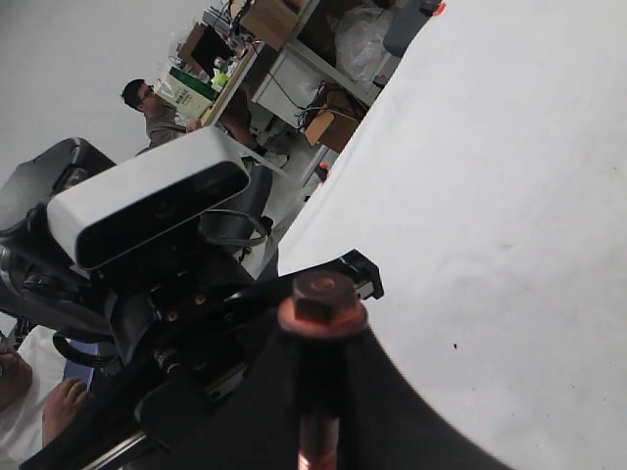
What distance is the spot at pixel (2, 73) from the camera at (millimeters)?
3179 mm, roughly.
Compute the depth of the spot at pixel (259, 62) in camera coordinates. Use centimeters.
Estimated at 261.3 cm.
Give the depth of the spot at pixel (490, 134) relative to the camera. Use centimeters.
Roughly 43.8 cm from the viewpoint.
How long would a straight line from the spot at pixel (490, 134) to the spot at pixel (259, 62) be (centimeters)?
It's about 234.9 cm.
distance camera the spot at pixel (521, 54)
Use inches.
Depth: 18.1 in.
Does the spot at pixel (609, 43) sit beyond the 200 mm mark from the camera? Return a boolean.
true
